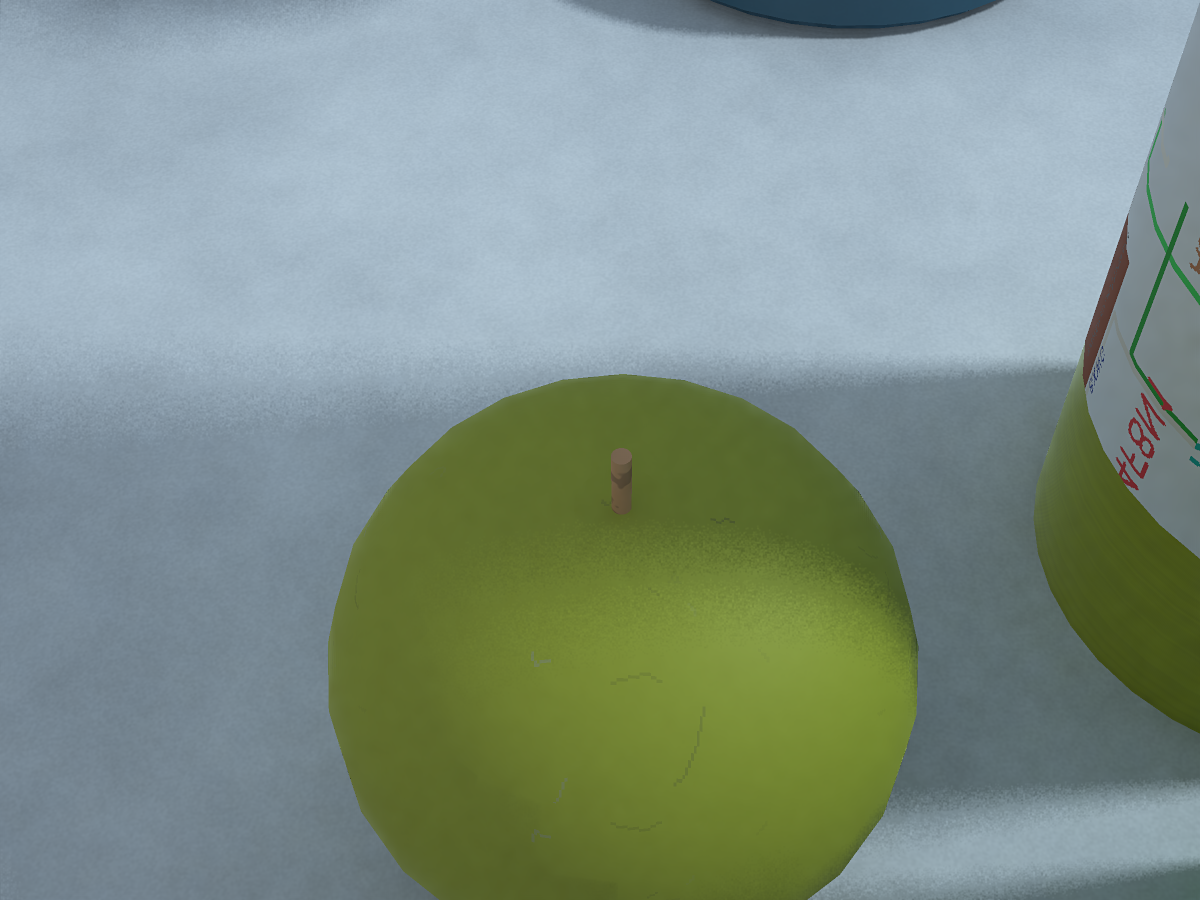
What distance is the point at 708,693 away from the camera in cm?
19.0

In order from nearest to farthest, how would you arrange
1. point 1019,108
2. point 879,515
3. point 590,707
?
point 590,707
point 879,515
point 1019,108

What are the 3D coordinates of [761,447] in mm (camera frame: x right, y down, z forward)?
(21, 0, 211)

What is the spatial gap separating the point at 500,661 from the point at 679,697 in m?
0.022

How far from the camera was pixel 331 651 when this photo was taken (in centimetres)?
22.0

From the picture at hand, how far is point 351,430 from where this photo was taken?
1.000 ft

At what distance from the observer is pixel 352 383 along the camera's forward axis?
312 mm

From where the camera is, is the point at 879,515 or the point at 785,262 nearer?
the point at 879,515

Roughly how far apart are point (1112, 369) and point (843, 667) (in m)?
0.076

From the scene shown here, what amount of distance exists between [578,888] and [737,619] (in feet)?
0.126

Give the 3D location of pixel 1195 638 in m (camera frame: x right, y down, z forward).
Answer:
(0.092, 0.029, 0.248)

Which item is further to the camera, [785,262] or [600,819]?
[785,262]

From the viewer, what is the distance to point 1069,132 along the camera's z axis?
13.94 inches

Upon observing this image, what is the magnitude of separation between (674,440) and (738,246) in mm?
135

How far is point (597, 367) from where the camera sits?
1.029 ft

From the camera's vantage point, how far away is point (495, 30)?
0.379 metres

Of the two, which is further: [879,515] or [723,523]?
[879,515]

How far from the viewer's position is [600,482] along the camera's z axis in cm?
20.1

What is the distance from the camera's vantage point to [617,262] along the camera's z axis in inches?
13.04

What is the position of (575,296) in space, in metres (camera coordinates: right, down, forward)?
(-0.005, -0.031, 0.325)

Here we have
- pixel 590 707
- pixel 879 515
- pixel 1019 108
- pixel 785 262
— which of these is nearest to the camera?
pixel 590 707

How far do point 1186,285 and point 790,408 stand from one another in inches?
4.01

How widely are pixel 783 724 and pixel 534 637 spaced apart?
0.104ft
